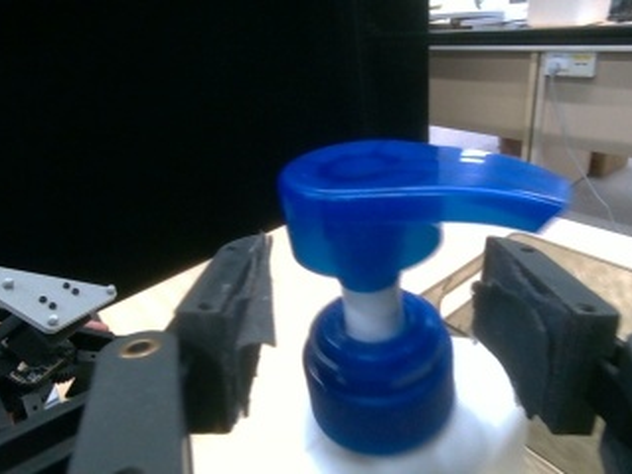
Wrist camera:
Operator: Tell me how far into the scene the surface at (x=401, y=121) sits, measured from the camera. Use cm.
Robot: 155.1
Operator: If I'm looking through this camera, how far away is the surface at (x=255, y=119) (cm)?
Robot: 144.6
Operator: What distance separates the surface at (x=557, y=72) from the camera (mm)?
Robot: 1533
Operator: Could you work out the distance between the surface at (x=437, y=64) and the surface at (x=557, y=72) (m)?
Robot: 0.555
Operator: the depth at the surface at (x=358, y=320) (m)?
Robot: 0.093
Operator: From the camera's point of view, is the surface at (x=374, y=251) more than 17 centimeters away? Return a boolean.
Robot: False
